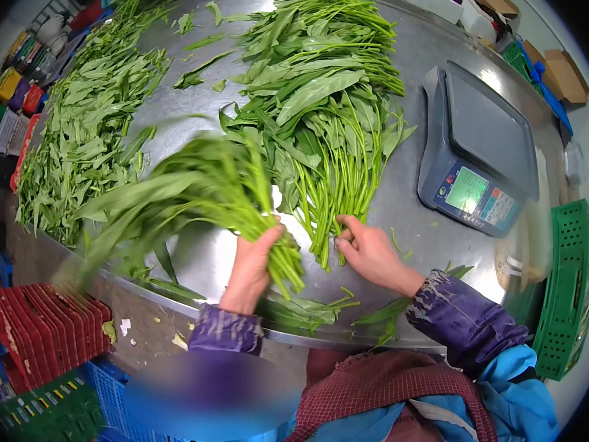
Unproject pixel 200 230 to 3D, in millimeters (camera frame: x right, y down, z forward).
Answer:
(-186, 17, 423)

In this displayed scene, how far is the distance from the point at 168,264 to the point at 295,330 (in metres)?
0.29

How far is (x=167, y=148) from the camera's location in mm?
433

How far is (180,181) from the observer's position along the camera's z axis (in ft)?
0.81

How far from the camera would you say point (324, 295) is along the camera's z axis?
410 millimetres

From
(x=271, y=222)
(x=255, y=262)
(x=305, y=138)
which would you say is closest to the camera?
(x=255, y=262)

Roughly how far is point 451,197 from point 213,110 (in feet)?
1.78

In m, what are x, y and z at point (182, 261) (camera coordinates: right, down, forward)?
(-0.226, 0.081, 0.416)

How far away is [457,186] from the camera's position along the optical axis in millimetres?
373

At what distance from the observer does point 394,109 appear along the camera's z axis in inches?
17.70

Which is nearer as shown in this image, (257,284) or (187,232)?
(257,284)

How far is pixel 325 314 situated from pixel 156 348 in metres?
1.28

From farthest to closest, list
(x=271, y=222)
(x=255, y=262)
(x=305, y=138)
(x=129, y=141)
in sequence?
1. (x=129, y=141)
2. (x=305, y=138)
3. (x=271, y=222)
4. (x=255, y=262)

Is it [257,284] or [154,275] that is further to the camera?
[154,275]

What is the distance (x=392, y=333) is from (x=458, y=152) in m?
0.38

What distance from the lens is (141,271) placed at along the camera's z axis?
0.40m

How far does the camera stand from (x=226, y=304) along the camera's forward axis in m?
0.29

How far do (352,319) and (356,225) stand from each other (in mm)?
209

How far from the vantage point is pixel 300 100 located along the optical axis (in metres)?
0.37

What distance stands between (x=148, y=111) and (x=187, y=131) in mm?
160

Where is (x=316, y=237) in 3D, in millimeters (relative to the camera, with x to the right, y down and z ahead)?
(39, 28, 392)

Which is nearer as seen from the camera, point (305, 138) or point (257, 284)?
point (257, 284)

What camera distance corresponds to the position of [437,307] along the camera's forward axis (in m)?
0.23
